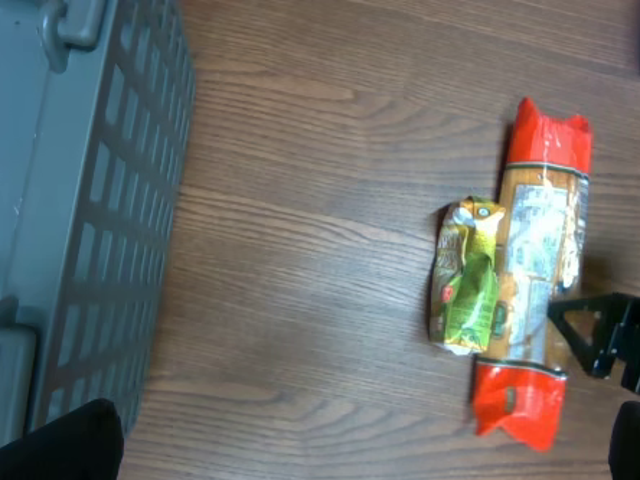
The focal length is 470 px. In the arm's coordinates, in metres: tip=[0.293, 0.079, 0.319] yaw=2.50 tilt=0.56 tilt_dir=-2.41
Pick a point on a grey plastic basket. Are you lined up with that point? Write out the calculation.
Grey plastic basket: at (45, 110)
Going straight down, the gripper lands at: (312, 332)
Error right in the image ≈ -0.106 m
Error up in the image ≈ 0.095 m
Image right, in the arm's axes = (cos(yaw), sin(yaw)) = (cos(2.50), sin(2.50)) = (-0.801, 0.598)
Image up, in the arm's axes = (-sin(yaw), cos(yaw)) = (-0.598, -0.801)
Move = error right × image right + error up × image up = -0.106 × (-0.801, 0.598) + 0.095 × (-0.598, -0.801) = (0.028, -0.139) m
Target = tip + move = (0.293, 0.079) + (0.028, -0.139) = (0.321, -0.060) m
Length of the move = √(0.028² + (-0.139)²) = 0.142 m
Lined up (within 0.02 m)? 0.142 ≥ 0.02, so no
